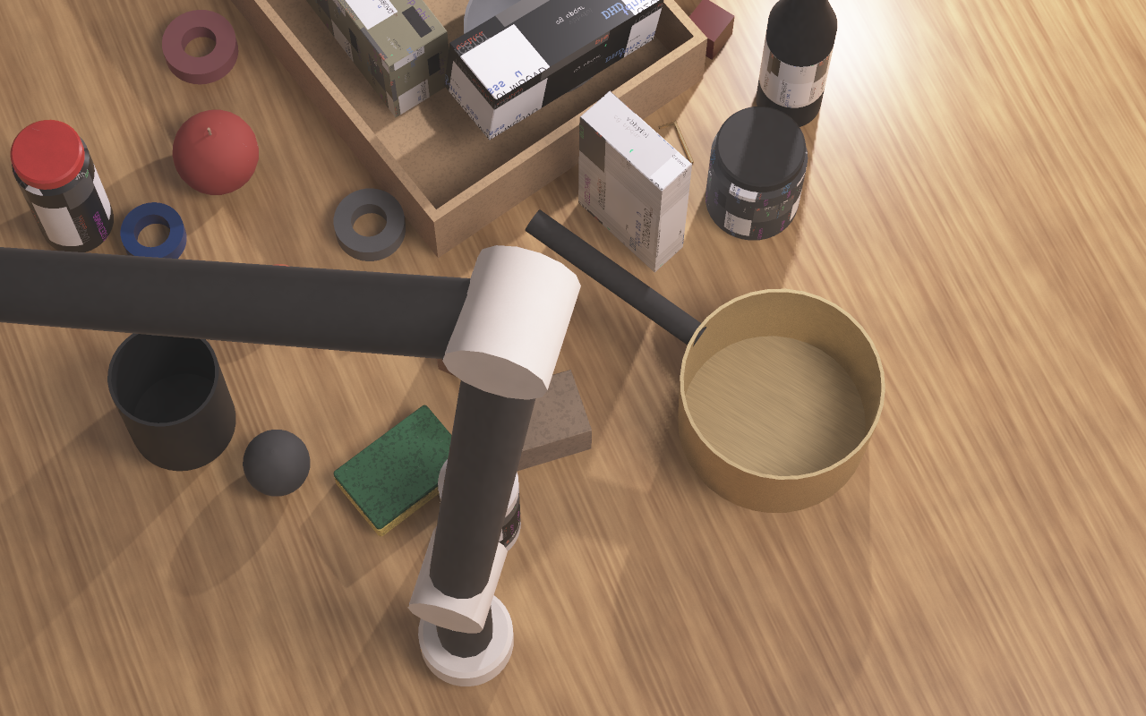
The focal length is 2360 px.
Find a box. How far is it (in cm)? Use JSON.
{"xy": [633, 181], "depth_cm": 197.9}
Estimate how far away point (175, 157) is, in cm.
208.3
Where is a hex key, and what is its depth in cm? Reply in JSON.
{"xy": [680, 138], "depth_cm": 214.5}
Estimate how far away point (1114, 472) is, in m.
2.030
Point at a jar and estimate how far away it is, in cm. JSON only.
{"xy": [756, 173], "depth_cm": 201.3}
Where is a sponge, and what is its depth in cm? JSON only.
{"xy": [397, 471], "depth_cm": 200.1}
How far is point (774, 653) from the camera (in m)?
1.969
